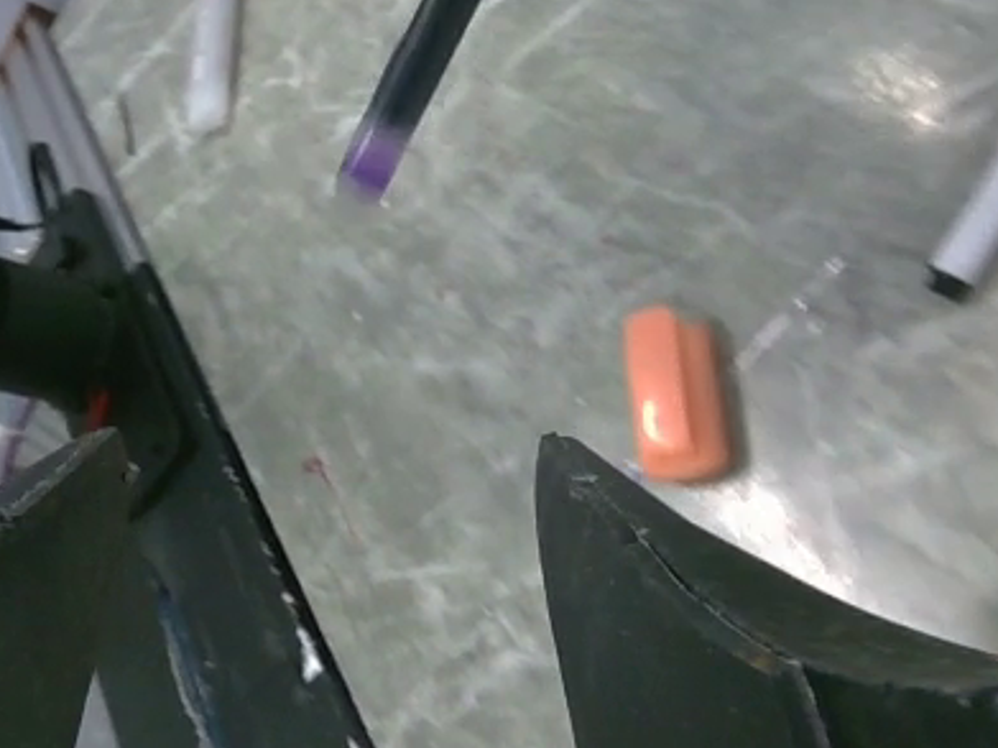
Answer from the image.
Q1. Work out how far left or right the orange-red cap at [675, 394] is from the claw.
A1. 87 millimeters right

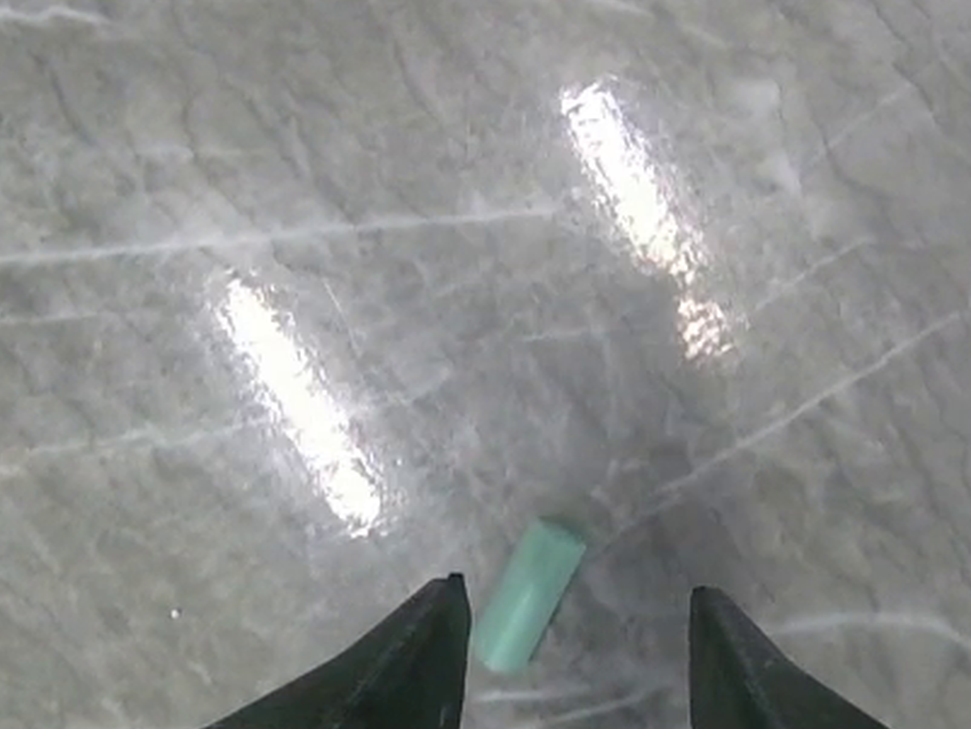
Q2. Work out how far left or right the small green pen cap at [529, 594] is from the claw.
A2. 12 millimeters left

